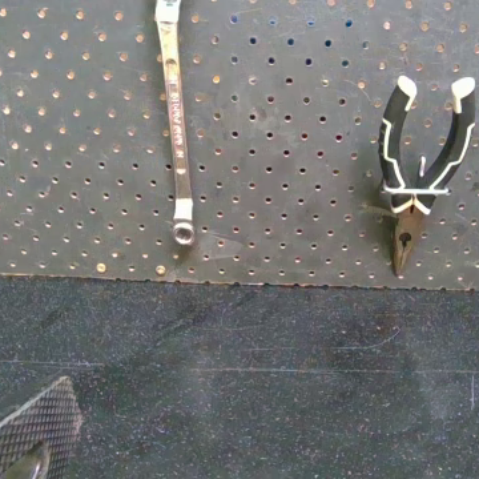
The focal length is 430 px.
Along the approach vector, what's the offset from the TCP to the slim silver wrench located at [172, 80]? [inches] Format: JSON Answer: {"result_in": 9.4}
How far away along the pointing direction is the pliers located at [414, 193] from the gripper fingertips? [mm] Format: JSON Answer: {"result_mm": 221}
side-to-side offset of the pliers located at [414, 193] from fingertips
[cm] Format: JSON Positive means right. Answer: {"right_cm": 8.4}
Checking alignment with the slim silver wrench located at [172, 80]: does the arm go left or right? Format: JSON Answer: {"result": "left"}
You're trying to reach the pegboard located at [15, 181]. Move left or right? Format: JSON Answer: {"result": "left"}
